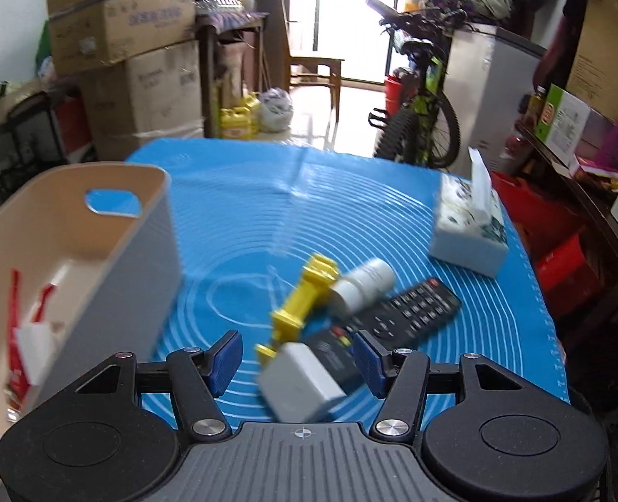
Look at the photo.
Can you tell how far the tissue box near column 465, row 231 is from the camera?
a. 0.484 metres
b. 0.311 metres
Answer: b.
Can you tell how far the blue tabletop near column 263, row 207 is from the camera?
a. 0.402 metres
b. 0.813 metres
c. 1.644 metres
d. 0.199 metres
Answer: a.
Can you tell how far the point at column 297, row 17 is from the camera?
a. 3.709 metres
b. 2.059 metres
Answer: b.
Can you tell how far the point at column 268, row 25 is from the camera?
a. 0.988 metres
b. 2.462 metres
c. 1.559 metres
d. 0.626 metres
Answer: c.
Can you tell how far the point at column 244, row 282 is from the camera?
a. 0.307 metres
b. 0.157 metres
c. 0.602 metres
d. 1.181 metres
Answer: a.
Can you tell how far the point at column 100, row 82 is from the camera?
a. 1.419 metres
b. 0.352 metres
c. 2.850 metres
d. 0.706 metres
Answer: d.
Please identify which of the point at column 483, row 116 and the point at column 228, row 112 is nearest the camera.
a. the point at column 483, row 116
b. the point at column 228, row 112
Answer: a.
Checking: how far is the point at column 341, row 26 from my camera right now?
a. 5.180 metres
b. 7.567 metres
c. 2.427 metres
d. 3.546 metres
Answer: c.
